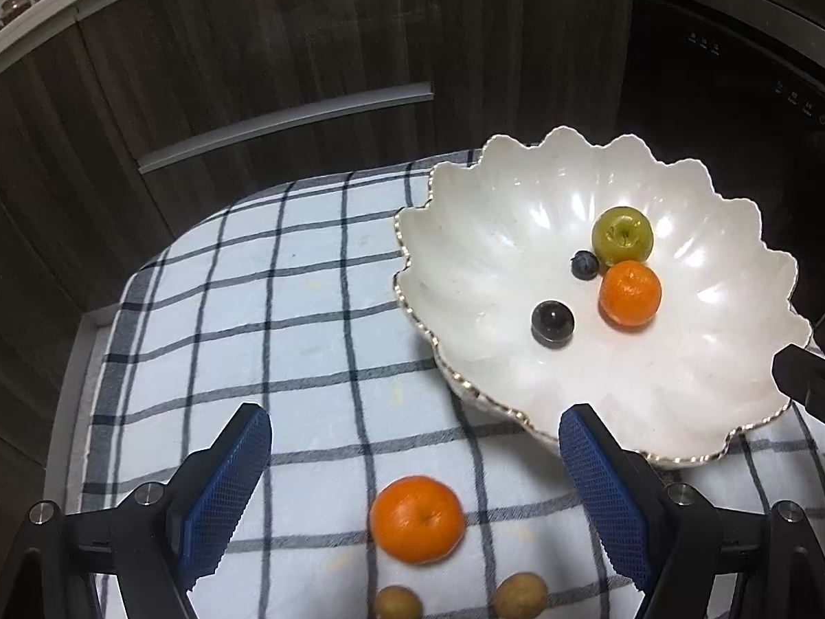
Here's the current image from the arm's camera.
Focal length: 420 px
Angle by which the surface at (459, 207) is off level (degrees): 50°
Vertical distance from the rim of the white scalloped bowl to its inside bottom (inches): 2.4 in
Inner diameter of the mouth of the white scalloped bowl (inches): 10.5 in
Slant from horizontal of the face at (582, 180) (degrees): 46°
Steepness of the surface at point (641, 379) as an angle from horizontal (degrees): 4°
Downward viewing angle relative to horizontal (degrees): 51°
